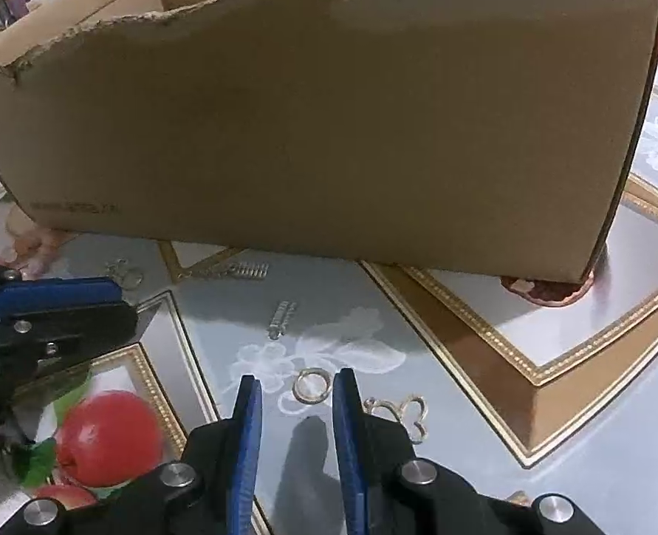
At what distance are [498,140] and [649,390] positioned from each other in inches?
3.85

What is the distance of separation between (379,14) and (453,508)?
107 millimetres

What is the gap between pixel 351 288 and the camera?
0.17 meters

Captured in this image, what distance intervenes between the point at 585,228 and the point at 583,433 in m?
0.07

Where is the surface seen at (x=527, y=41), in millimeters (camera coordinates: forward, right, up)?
(93, 49, 54)

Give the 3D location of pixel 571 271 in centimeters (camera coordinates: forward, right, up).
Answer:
(14.9, 8.9, -0.1)

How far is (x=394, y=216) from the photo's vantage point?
15.4cm

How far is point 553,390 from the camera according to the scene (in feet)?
0.43

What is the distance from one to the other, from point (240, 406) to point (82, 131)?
13.0cm

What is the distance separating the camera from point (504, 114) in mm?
111

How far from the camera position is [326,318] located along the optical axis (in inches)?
6.49

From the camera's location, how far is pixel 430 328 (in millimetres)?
155

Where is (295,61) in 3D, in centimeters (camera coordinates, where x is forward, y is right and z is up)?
(11.5, -0.8, 5.6)

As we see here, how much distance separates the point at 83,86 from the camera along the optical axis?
0.14 m

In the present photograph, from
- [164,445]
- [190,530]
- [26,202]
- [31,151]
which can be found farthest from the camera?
[26,202]

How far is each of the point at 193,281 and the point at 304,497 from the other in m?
0.10

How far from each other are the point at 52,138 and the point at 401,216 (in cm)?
15.0

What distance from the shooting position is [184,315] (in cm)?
17.6

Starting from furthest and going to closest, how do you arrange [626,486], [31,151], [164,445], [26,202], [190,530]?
[26,202], [31,151], [164,445], [626,486], [190,530]

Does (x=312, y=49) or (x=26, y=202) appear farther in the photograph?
(x=26, y=202)

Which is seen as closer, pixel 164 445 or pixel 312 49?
pixel 312 49

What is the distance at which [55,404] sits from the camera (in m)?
0.16

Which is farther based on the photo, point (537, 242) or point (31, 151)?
point (31, 151)
